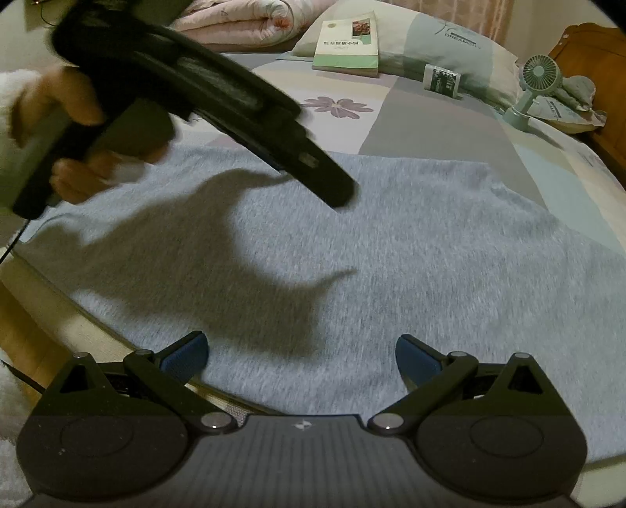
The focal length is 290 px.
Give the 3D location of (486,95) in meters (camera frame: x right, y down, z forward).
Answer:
(0.459, -0.443, 0.534)

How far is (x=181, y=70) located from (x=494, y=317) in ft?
0.684

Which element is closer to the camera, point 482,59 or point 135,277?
point 135,277

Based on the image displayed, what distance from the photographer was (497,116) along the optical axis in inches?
19.10

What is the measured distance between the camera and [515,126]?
1.517 ft

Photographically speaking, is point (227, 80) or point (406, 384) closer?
point (227, 80)

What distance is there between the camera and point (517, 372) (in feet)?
0.233

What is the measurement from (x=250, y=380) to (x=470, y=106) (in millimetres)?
685

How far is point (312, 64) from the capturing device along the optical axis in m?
0.599

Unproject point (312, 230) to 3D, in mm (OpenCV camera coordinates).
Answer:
(5, -28, 204)

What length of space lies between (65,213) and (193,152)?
155 mm

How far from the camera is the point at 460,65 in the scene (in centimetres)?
52.9

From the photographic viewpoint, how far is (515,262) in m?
0.185

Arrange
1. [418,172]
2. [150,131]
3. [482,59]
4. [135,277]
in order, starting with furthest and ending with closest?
1. [482,59]
2. [418,172]
3. [135,277]
4. [150,131]

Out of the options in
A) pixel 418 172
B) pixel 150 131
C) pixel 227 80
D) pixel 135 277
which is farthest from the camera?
pixel 418 172

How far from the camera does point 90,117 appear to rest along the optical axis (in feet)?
0.341

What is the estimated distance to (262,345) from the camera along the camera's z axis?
14.9cm

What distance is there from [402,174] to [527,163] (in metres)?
0.290

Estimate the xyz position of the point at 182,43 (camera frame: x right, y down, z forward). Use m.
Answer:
(-0.045, -0.084, 0.076)

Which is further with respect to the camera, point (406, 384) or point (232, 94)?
point (406, 384)

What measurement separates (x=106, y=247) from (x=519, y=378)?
0.264 metres

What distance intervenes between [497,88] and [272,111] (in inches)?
30.05

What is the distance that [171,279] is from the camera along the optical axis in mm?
174
